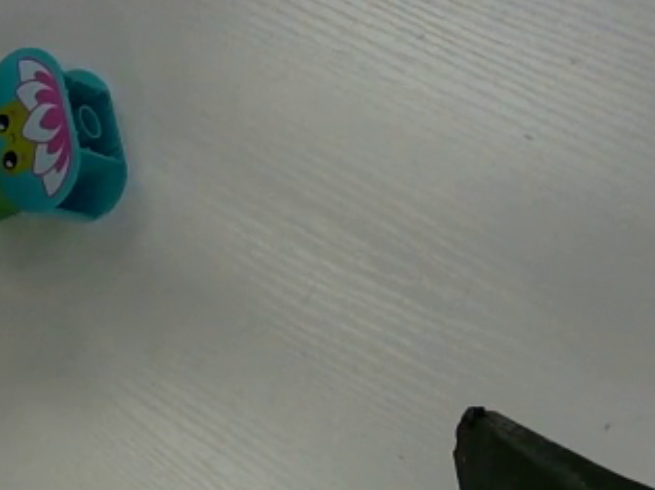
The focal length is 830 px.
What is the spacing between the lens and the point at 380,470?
0.272 m

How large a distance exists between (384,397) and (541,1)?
0.436 ft

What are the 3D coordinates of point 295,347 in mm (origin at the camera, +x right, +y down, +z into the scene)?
(-12, 36, 286)

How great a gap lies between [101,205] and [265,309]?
0.079m

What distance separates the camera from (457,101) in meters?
0.275

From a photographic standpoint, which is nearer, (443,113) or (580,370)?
(580,370)

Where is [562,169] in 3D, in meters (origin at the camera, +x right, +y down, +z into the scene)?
(0.070, -0.022, 0.263)

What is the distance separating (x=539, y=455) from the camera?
0.118m

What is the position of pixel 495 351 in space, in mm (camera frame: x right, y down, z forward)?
(51, 33, 264)

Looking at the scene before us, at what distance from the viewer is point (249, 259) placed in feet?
0.966

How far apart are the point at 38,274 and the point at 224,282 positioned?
8.5cm

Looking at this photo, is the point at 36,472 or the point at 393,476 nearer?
the point at 393,476

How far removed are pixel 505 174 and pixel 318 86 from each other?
7.1cm

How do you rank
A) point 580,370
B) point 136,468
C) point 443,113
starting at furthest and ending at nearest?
point 136,468, point 443,113, point 580,370

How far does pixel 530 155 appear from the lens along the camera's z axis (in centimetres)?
26.6

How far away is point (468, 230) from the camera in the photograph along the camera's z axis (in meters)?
0.270

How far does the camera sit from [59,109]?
28.9 centimetres

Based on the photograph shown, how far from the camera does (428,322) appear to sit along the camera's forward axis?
0.891 feet

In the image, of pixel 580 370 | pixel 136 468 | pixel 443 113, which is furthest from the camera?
pixel 136 468

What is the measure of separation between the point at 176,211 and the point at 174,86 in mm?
47

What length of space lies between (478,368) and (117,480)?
143 millimetres

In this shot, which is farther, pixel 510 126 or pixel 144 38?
pixel 144 38

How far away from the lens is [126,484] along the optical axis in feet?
0.993
